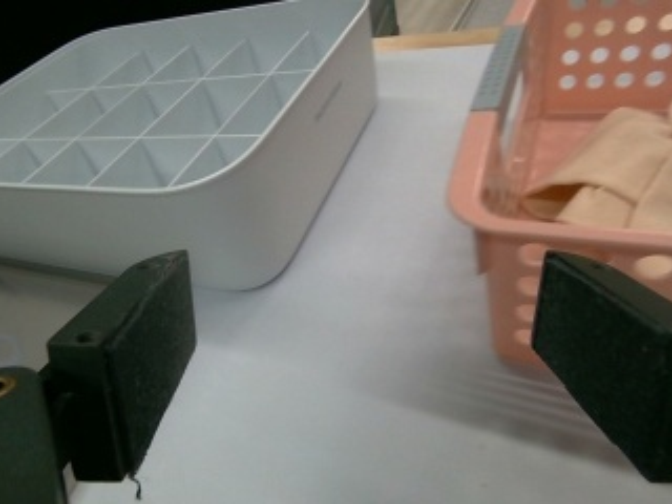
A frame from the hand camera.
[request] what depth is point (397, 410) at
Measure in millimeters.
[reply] 184 mm
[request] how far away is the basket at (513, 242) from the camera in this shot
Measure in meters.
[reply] 0.135 m
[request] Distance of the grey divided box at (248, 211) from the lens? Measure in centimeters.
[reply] 21.3 cm
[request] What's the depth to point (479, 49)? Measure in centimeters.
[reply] 39.9 cm
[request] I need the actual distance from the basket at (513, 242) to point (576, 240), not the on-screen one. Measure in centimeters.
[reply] 1.7 cm
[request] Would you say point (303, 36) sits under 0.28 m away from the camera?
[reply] no
